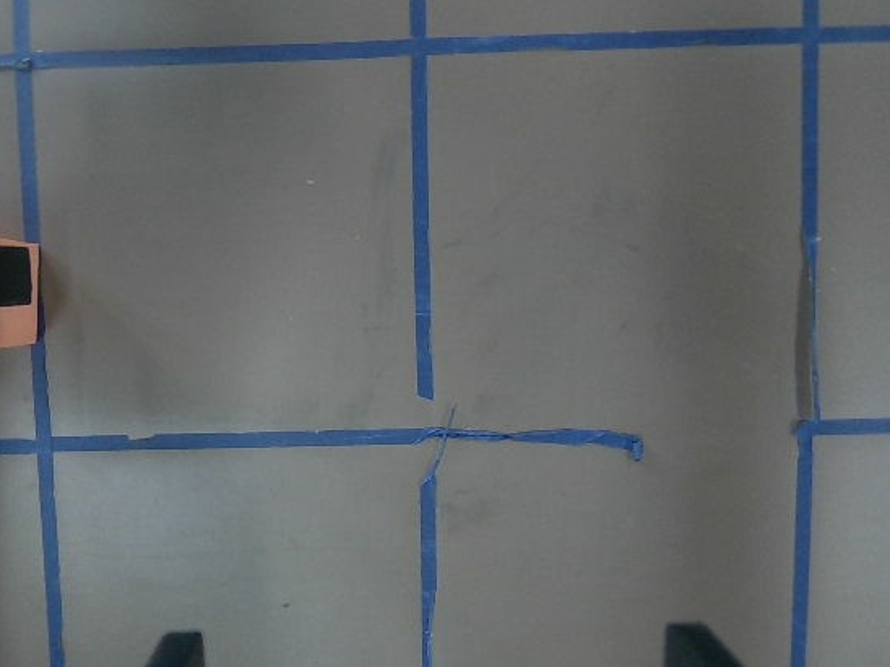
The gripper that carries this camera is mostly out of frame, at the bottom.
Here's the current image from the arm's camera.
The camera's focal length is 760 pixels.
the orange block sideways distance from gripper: 22.8 cm left
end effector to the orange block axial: 27.5 cm
